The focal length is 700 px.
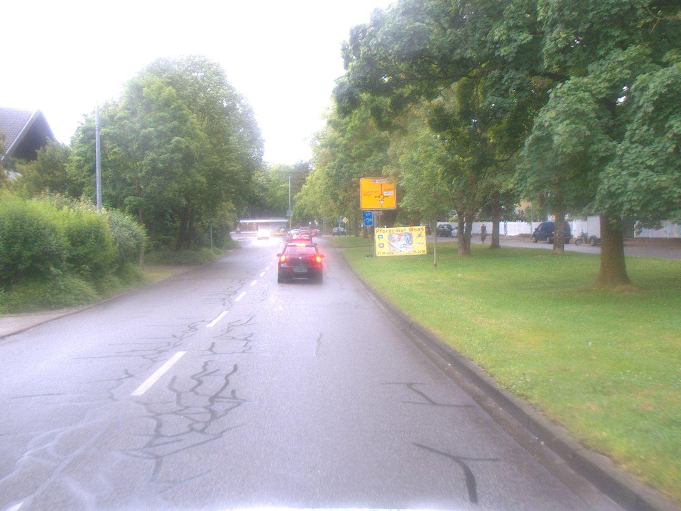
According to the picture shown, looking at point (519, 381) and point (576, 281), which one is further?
point (576, 281)

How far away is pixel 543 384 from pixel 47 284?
48.6ft

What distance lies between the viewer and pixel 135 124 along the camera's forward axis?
3161 cm

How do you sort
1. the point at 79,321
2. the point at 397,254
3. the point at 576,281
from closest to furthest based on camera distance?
the point at 79,321
the point at 576,281
the point at 397,254

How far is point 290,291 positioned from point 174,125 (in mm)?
13650

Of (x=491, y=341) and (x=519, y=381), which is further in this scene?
(x=491, y=341)

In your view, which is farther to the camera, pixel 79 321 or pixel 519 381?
pixel 79 321

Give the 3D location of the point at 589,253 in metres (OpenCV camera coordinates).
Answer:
(12.03, -0.09, 34.29)

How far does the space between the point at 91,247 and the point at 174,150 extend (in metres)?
11.8

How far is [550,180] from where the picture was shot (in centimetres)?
1759

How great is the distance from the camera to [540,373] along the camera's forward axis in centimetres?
736

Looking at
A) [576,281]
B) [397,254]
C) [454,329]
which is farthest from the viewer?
[397,254]

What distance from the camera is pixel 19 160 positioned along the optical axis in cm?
5400

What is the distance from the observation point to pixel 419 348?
10.7m

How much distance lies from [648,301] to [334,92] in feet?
31.9

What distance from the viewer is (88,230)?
67.2 ft

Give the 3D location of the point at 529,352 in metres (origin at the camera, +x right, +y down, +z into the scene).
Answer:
(2.40, 1.17, 8.95)

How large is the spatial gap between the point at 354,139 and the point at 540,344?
152ft

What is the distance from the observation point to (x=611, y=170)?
13617 mm

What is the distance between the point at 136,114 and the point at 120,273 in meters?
12.9

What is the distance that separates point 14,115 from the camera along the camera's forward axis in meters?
57.2

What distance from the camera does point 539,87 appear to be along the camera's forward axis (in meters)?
21.2

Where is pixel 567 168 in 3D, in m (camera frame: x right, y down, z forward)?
(5.60, -2.05, 17.44)
